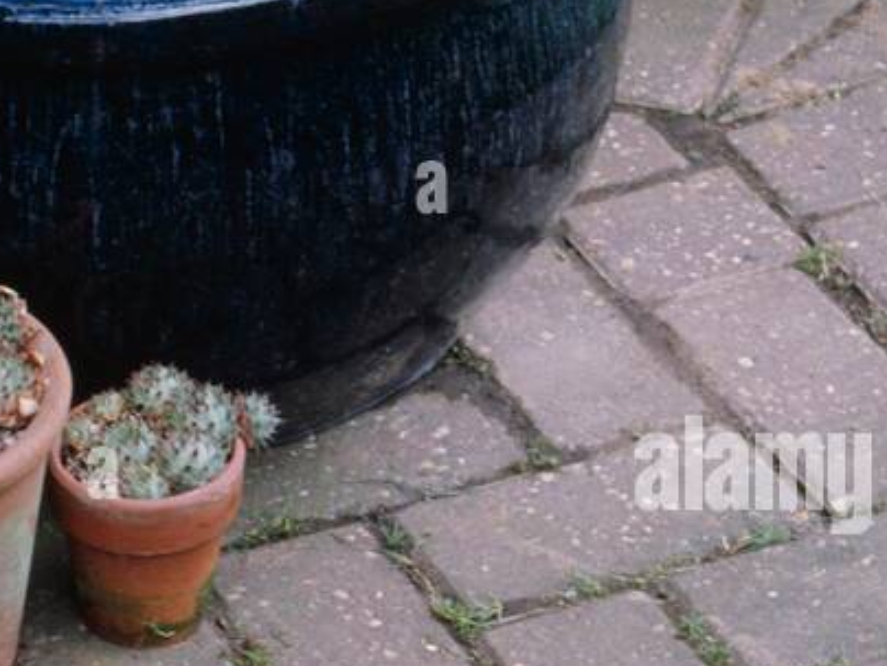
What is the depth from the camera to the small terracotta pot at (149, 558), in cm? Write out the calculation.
Edges: (242, 444), (97, 633)
True size across the view ≈ 22.4 cm
Apparent size = √((242 - 97)² + (633 - 444)²) = 238 px
Focal length ≈ 2880 px
Depth = focal length × true size / apparent size = 2880 × 22.4 / 238 = 271.1 cm
